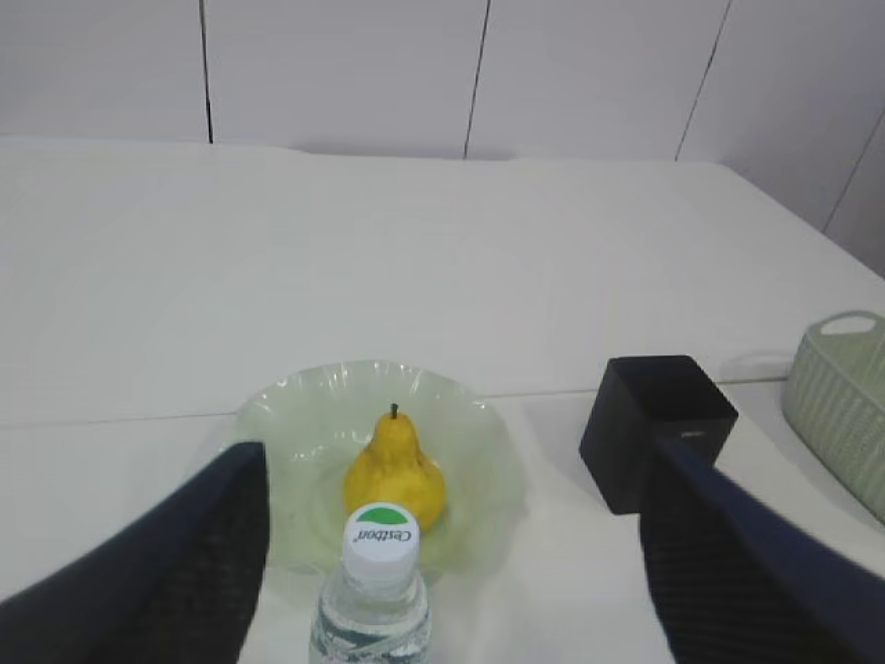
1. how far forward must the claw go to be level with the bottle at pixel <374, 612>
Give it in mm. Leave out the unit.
124
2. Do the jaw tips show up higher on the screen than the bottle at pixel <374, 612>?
yes
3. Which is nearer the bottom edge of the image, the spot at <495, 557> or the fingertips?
the spot at <495, 557>
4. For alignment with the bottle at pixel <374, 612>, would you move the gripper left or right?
left
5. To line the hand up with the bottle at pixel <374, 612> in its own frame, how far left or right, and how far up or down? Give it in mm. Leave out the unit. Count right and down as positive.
-32, 152
